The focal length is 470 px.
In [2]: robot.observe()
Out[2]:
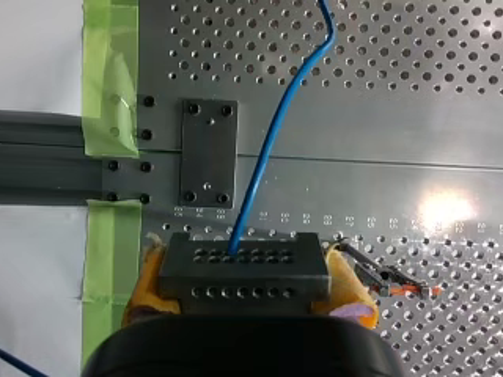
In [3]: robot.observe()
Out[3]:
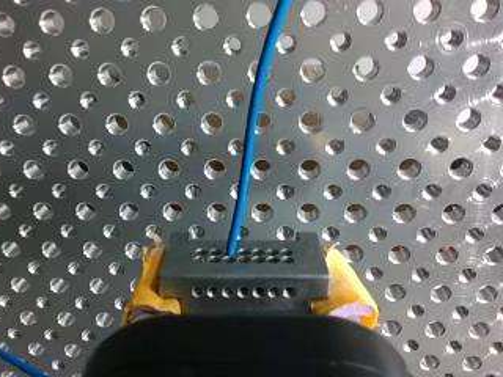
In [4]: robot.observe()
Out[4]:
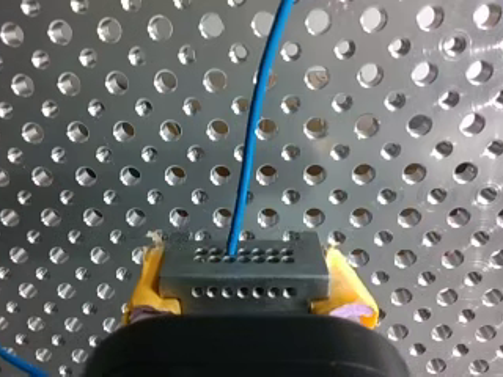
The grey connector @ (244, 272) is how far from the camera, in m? 0.127 m, roughly.
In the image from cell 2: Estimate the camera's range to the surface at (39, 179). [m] 0.442 m, roughly.
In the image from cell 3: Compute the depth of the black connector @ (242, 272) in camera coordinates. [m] Looks like 0.122 m.
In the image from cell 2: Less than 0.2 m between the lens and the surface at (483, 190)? no
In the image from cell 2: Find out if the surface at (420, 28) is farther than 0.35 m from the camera yes
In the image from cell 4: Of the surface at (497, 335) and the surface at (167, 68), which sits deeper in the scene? My answer is the surface at (497, 335).
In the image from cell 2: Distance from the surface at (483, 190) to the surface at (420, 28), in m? Close to 0.158 m.
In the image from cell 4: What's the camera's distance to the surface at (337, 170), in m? That's 0.200 m.
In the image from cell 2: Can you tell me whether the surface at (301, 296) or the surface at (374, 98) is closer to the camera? The surface at (301, 296) is closer to the camera.
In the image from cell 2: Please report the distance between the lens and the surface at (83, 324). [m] It's roughly 0.439 m from the lens.
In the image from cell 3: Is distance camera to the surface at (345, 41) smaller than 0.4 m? yes
